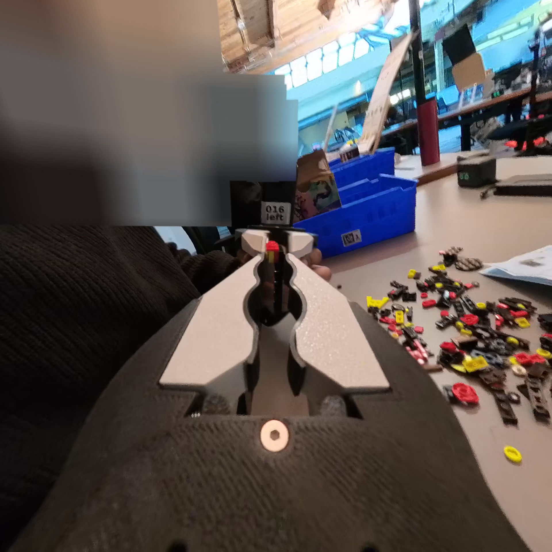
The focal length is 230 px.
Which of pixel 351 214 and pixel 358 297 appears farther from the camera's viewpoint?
pixel 351 214

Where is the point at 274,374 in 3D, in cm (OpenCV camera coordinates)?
(-0.2, 12.3, 28.9)

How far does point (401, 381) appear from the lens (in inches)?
2.56

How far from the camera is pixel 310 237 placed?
21.9 centimetres

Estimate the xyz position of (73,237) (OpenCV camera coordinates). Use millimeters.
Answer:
(-182, -34, 208)

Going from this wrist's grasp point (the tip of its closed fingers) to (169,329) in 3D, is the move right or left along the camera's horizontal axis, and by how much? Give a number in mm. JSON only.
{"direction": "left", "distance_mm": 37}

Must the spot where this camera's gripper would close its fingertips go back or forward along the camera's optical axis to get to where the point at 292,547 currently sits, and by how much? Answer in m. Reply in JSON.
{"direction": "back", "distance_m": 0.116}

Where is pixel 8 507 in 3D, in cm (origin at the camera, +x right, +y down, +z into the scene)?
(-14.8, 12.8, 12.8)

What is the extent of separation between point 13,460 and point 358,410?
207mm

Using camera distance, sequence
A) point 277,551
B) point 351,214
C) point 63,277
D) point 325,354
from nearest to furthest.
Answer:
point 277,551
point 325,354
point 63,277
point 351,214

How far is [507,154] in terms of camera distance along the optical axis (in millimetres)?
2487

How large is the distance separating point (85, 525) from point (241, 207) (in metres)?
1.06

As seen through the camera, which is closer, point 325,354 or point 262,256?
point 325,354

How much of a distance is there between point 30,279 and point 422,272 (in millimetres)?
449

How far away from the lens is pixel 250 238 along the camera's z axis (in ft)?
0.66

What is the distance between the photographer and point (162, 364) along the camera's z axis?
0.07 metres

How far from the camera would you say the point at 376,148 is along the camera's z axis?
1111 millimetres

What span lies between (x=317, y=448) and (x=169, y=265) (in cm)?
31.1

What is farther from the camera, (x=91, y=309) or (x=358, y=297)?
(x=358, y=297)

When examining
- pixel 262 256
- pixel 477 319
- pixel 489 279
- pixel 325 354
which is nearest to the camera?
pixel 325 354

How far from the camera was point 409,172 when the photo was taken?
0.87m

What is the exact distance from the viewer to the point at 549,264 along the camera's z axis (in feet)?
0.85

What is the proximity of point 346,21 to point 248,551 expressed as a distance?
7.44 m

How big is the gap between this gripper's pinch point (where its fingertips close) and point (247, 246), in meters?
0.06

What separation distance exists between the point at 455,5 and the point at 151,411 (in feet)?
27.66

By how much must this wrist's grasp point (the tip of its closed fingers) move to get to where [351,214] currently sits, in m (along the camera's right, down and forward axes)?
(0.156, -0.113, 0.324)

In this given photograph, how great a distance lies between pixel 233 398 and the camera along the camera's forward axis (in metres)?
0.07
